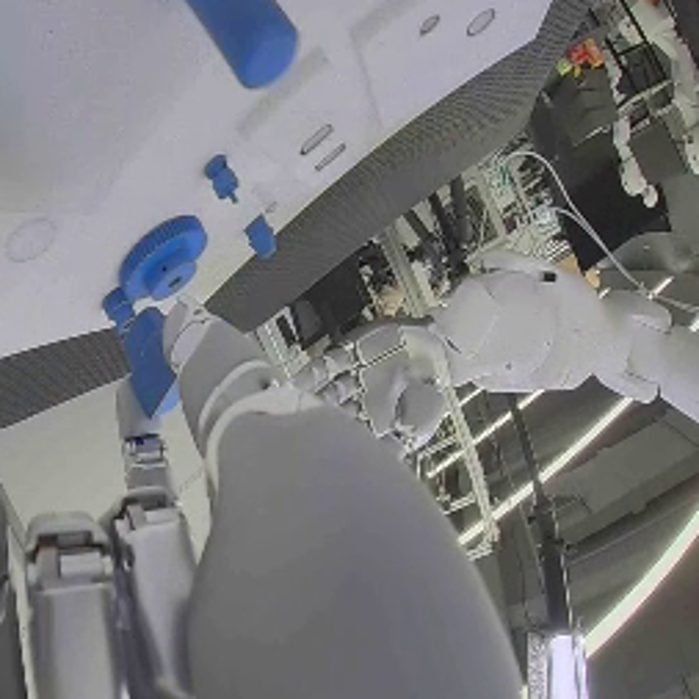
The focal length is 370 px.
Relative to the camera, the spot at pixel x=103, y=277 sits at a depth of 19.9 cm.
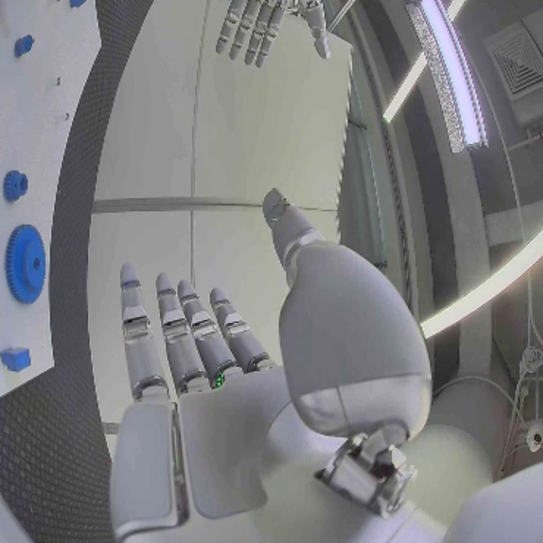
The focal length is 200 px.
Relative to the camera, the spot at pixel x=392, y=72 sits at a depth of 164.7 cm.
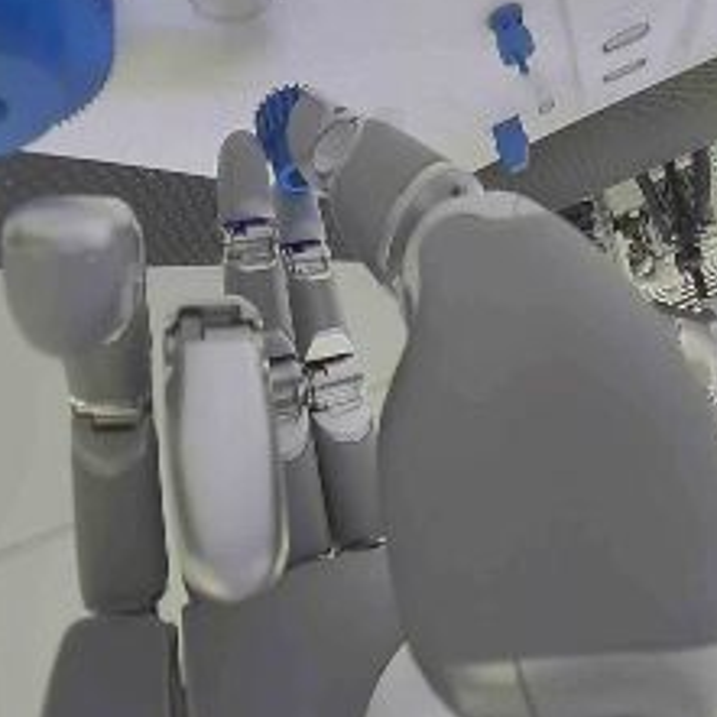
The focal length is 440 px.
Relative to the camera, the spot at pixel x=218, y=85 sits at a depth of 13.6 cm.
